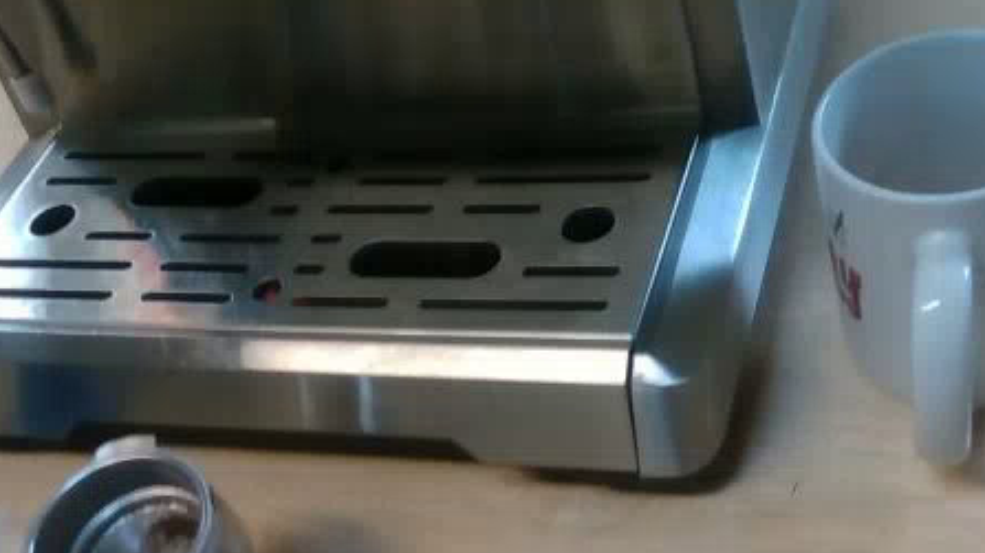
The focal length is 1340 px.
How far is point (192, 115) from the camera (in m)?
0.549
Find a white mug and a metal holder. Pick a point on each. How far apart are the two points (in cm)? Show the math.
White mug: at (955, 223), depth: about 38.3 cm
Metal holder: at (126, 549), depth: about 41.8 cm
Gap in the image plane: about 26.6 cm
Depth gap = 41.8 - 38.3 = 3.5 cm
Total distance = sqrt(gap in the image plane^2 + depth gap^2) = sqrt(26.6^2 + 3.5^2) = 26.8 cm
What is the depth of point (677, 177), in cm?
46.9
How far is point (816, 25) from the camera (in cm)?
55.5
